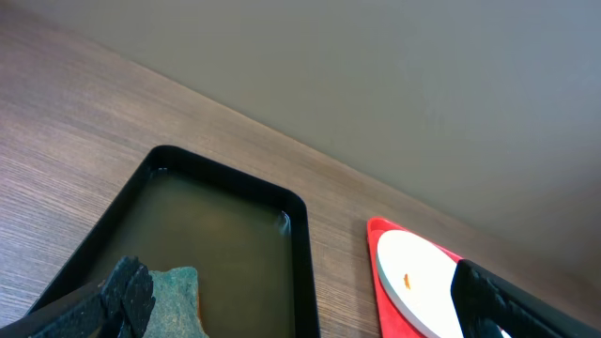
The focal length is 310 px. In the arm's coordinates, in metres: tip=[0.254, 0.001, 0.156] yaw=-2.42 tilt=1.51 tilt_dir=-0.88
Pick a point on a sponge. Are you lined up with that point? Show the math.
Sponge: at (174, 296)
Going straight down, the gripper lands: below the image
Error right in the image: about -0.028 m
Error up in the image: about 0.075 m
Image right, in the arm's axes = (cos(yaw), sin(yaw)) = (cos(-2.42), sin(-2.42)) = (-0.751, -0.661)
Image up, in the arm's axes = (-sin(yaw), cos(yaw)) = (0.661, -0.751)
Move = error right * image right + error up * image up = -0.028 * (-0.751, -0.661) + 0.075 * (0.661, -0.751) = (0.071, -0.038) m
New position = tip + move = (0.254, 0.001) + (0.071, -0.038) = (0.325, -0.037) m
Distance to move = sqrt(0.071^2 + (-0.038)^2) = 0.081 m
Lined up (within 0.02 m)? 0.081 >= 0.02, so no
